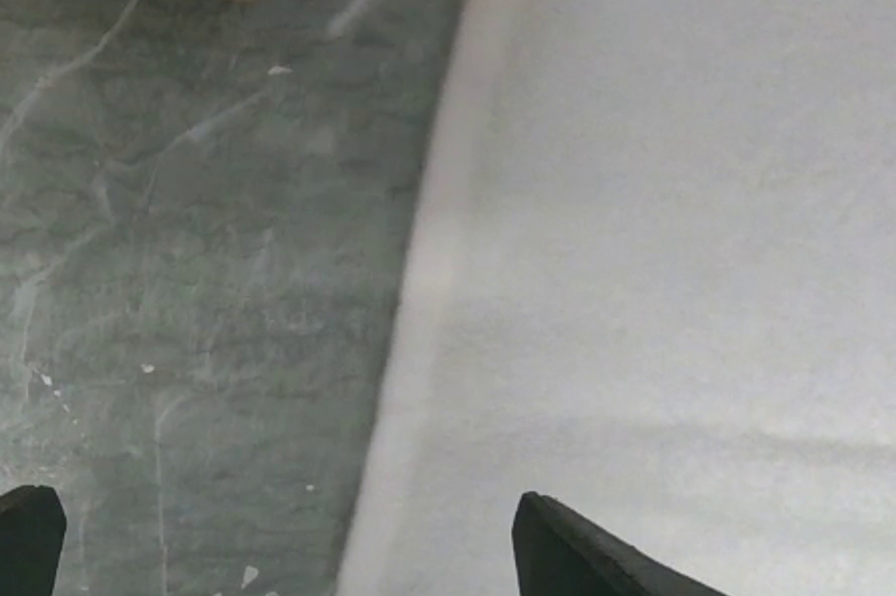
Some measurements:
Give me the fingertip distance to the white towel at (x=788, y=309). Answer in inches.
7.7 inches

